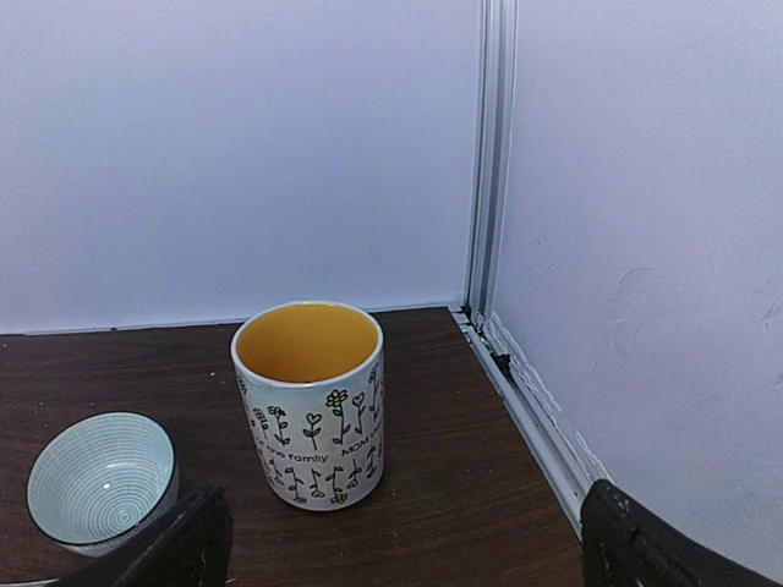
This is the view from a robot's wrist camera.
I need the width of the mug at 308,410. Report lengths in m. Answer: 0.080 meters
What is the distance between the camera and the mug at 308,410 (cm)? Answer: 20.2 centimeters
